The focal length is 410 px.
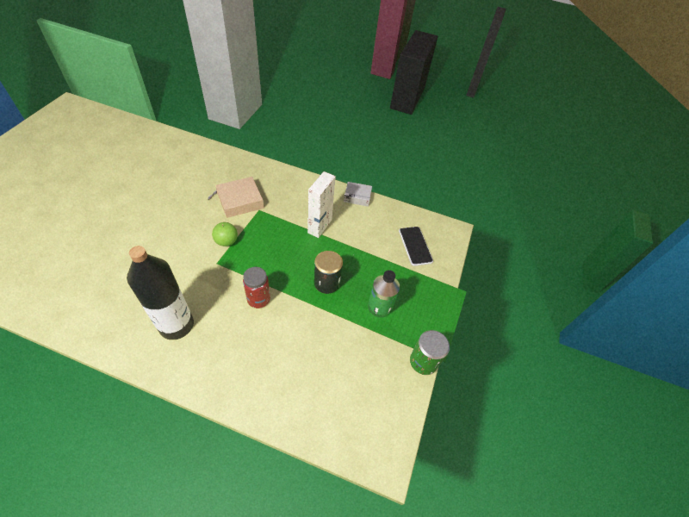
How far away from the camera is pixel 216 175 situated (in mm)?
1392

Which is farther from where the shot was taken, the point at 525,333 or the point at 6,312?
the point at 525,333

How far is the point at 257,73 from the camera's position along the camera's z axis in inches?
98.75

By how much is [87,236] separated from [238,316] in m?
0.534

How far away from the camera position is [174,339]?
1029mm

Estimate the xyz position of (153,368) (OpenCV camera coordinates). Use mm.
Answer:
(-460, 265, 986)

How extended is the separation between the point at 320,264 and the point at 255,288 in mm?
179

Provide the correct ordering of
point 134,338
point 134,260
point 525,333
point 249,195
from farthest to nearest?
1. point 525,333
2. point 249,195
3. point 134,338
4. point 134,260

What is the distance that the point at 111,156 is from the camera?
1.404m

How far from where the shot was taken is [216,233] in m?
1.169

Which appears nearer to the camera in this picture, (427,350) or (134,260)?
(134,260)

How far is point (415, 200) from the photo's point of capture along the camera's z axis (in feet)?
7.539

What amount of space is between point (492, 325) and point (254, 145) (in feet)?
5.503

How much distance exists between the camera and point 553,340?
1839mm

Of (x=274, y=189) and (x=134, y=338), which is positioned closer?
(x=134, y=338)

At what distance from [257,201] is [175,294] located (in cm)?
46.3

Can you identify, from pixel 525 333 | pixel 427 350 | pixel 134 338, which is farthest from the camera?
pixel 525 333

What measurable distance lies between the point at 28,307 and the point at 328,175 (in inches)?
33.67

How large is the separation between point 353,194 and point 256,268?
0.465m

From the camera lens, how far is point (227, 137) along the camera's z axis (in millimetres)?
2486

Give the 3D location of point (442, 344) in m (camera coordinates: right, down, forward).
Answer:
(0.231, 0.202, 0.964)

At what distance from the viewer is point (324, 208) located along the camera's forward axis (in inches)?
46.88

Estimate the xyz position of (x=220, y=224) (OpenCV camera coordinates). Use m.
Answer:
(-0.357, -0.098, 1.181)
